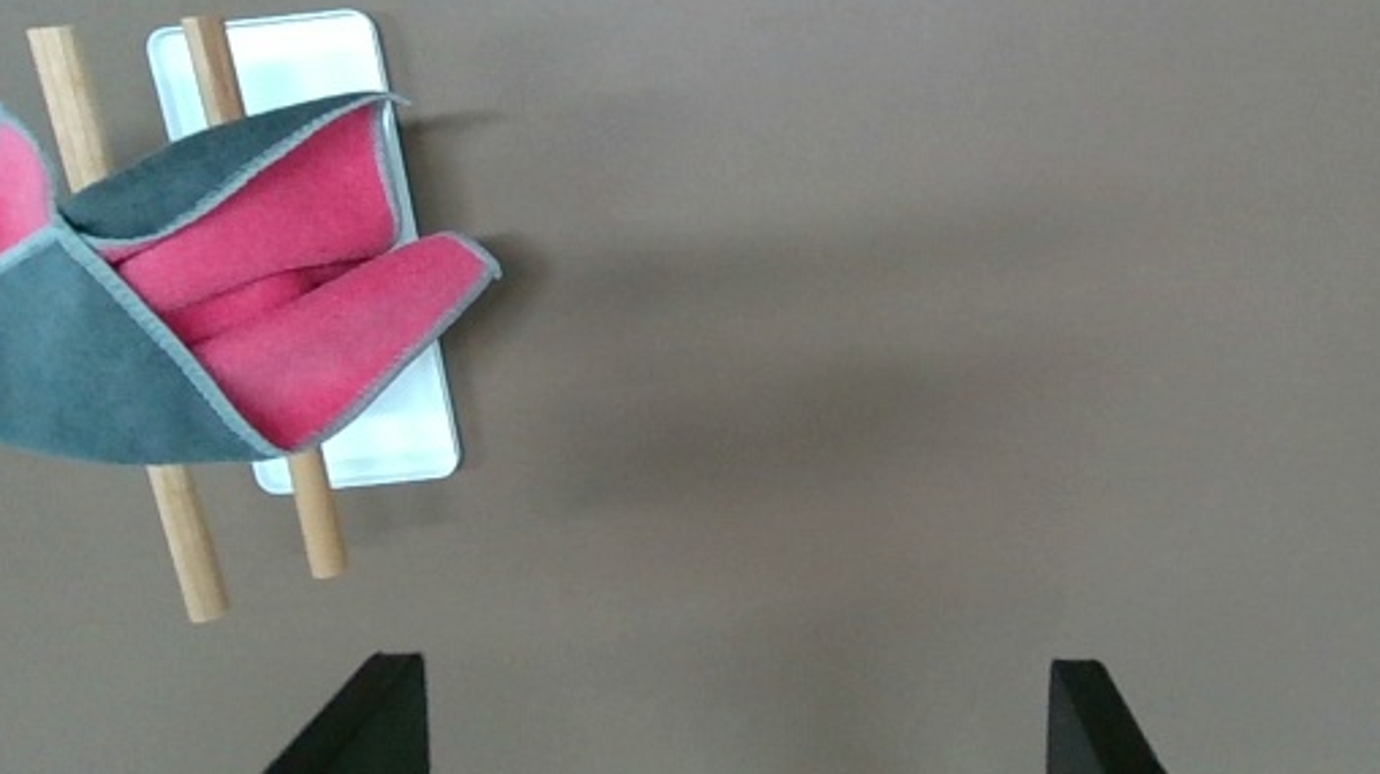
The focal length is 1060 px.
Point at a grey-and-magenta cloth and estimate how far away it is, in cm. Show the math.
Location: (213, 308)
Opposite edges: (207, 132), (218, 460)
Apparent size = sqrt((218 - 207)^2 + (460 - 132)^2) = 328 px
Real size ≈ 12.5 cm
Distance from the camera = focal length * real size / apparent size = 1060 * 12.5 / 328 = 40.4 cm
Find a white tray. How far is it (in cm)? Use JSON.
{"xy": [292, 58], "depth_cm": 49.4}
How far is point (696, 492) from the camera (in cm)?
56.4
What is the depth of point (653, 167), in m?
0.519
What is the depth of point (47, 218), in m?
0.376
